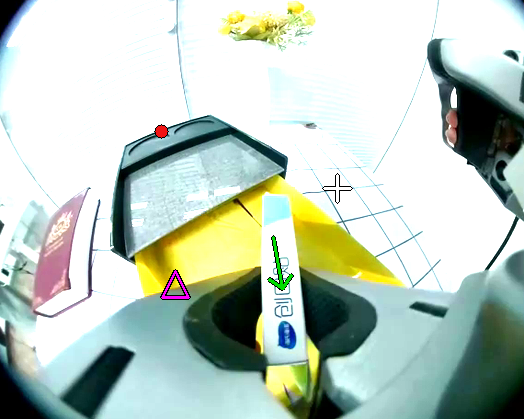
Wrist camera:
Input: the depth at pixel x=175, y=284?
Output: 13.8 centimetres or so.
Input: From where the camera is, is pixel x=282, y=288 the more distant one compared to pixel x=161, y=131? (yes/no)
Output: No.
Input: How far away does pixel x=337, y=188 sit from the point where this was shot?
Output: I'd say 24.5 centimetres.
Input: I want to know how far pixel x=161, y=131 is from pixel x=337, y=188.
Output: My estimate is 37.5 centimetres.
